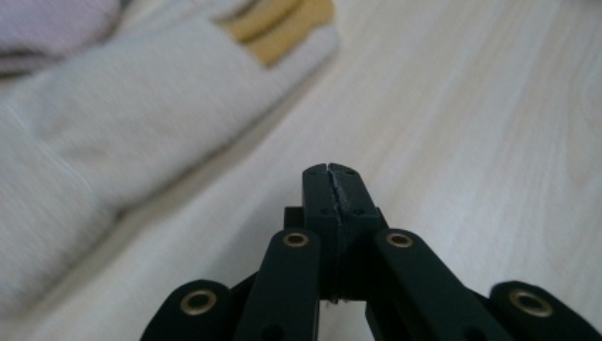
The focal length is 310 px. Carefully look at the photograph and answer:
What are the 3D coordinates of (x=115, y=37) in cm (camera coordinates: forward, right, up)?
(16.3, -9.9, 7.1)

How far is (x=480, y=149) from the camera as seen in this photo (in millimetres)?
144

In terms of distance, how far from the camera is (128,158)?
131 millimetres

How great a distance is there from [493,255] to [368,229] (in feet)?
0.266

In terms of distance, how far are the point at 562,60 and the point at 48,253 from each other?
0.864 ft

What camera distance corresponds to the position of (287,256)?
0.065 m

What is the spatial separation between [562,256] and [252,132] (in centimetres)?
14.2

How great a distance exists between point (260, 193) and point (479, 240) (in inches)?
3.66

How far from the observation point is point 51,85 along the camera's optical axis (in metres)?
0.138

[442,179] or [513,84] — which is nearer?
[442,179]

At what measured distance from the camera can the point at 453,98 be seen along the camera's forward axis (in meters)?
0.155

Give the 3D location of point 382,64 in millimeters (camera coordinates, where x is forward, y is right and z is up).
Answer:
(162, 43, 56)

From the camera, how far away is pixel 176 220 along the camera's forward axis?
0.126 m

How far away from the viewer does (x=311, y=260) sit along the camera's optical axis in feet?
0.208

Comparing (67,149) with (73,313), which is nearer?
(73,313)

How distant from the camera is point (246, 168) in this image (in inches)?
5.35

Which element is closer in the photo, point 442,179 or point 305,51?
point 442,179

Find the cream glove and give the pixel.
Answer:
(128, 134)
